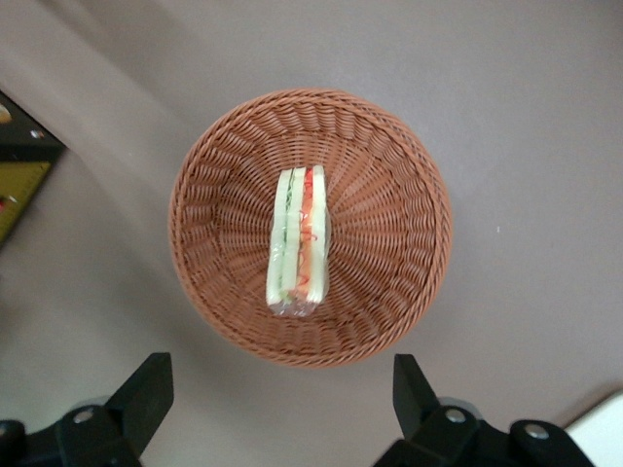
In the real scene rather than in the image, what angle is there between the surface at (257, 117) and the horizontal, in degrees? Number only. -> 59
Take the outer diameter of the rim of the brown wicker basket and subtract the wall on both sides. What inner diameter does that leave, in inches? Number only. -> 10.8
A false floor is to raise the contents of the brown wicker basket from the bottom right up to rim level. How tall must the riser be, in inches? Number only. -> 1.6
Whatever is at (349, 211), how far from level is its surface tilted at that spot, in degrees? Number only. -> 4
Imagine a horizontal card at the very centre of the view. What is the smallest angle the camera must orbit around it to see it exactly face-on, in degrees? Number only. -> 13
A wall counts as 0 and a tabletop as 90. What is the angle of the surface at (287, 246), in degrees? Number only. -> 49
